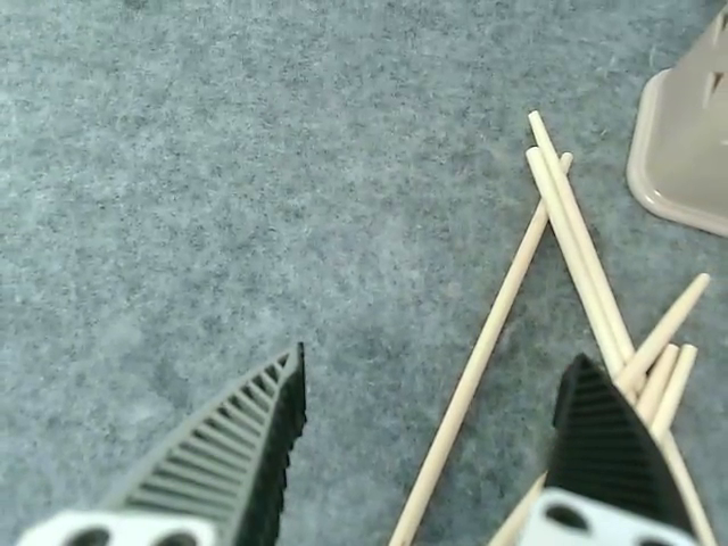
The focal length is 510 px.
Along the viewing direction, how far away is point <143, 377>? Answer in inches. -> ~6.9 inches
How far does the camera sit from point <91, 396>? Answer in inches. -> ~6.8 inches
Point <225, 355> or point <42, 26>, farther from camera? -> point <42, 26>
